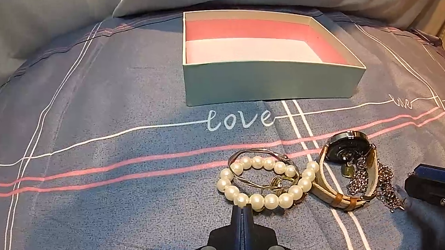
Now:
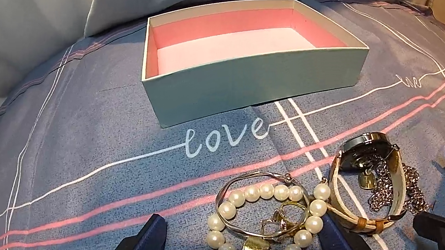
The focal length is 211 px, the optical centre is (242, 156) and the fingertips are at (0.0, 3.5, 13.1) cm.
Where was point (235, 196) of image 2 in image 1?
[244, 160]
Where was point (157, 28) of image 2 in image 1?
[191, 23]
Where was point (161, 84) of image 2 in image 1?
[198, 70]
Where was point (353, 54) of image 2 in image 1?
[352, 72]
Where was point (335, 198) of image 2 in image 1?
[320, 177]
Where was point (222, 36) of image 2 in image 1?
[246, 39]
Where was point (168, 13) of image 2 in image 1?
[202, 12]
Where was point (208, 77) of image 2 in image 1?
[235, 72]
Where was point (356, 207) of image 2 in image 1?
[336, 187]
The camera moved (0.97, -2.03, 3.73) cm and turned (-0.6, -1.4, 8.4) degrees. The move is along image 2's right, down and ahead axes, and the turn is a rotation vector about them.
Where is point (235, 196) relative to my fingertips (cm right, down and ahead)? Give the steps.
In image 1: (244, 160)
Lens distortion: small
Without the rotation = (244, 160) rotated by (0.6, 1.4, -8.4) degrees = (250, 157)
Parallax in y = 157 - 196 = -39 px
Pixels from centre = 157 - 156 = 1 px
Depth = (focal length * move down - pixels from centre * move ahead) / parallax = (211 * (-2.03) - 1 * 3.73) / (-39) = (-428.33 - 3.73) / (-39) = -432.06 / (-39) = 11.1 cm
Right of the camera = (x - centre x) * depth / focal length = (235 - 242) * 11.1 / 211 = -0.4 cm
Down from the camera = (y - centre y) * depth / focal length = (196 - 156) * 11.1 / 211 = 2.1 cm
Offset = (right, down, depth) - fingertips = (-0.4, 2.1, 11.1) - (0.0, 3.5, 13.1) = (-0.4, -1.4, -2.0) cm
Would the fingertips close on that exact spot? no
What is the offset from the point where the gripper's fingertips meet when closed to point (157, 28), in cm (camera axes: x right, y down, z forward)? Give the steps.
In image 1: (191, 23)
Lens distortion: too large to triangulate
Depth ≈ 20.8 cm
Right of the camera ≈ -10.3 cm
Down from the camera ≈ -15.6 cm
Offset = (right, down, depth) - fingertips = (-10.3, -15.6, 20.8) - (0.0, 3.5, 13.1) = (-10.3, -19.1, 7.7) cm
Would the fingertips close on that exact spot? no
